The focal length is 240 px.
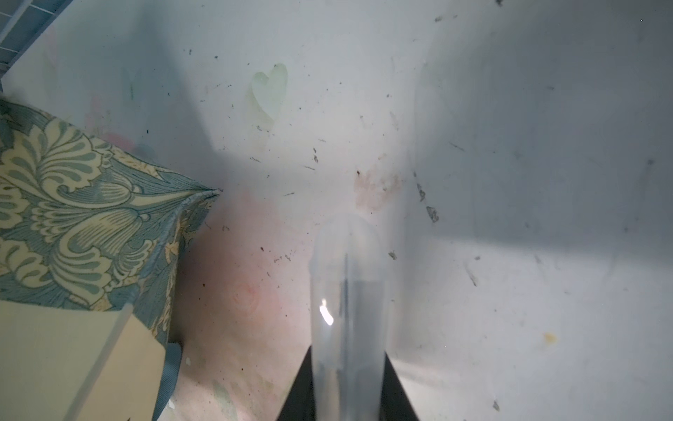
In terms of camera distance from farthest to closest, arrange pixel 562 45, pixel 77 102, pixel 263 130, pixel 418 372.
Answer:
pixel 77 102 > pixel 263 130 > pixel 418 372 > pixel 562 45

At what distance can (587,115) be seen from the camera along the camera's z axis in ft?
0.316

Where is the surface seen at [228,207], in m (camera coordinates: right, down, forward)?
(-0.096, -0.008, 0.204)

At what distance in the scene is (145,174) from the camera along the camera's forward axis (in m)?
0.161

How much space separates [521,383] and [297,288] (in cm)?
13.9

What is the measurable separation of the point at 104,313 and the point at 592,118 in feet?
0.794

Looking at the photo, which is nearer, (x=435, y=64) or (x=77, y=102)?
(x=435, y=64)

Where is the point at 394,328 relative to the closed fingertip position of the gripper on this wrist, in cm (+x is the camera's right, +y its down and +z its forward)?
(3.3, 1.2, 4.7)

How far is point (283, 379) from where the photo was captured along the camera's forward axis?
7.82 inches

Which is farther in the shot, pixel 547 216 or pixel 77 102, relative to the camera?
pixel 77 102

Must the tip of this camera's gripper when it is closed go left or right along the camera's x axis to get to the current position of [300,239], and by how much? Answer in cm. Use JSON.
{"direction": "left", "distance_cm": 2.8}

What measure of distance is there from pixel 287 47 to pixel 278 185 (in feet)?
0.283

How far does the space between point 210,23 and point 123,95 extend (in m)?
0.160

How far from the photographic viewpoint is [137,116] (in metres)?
0.256

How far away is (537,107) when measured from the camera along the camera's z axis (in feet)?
0.337

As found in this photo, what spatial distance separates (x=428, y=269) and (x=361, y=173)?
0.064 meters

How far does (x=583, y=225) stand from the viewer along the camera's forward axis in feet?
0.324

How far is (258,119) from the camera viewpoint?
0.176 meters

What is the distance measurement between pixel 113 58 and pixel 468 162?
378mm

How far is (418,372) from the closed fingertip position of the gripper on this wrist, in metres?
0.072

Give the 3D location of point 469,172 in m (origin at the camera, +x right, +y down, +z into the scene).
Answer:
(0.064, -0.021, 0.116)

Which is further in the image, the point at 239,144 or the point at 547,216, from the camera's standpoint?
the point at 239,144

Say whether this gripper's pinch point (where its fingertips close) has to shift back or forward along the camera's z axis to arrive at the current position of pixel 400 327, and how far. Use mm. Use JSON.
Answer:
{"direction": "forward", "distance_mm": 45}

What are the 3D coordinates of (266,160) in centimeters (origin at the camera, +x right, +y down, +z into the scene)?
(-5.4, -3.9, 17.7)

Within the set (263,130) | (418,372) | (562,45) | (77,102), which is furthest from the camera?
(77,102)

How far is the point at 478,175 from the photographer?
0.376 feet

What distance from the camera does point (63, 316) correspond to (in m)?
0.114
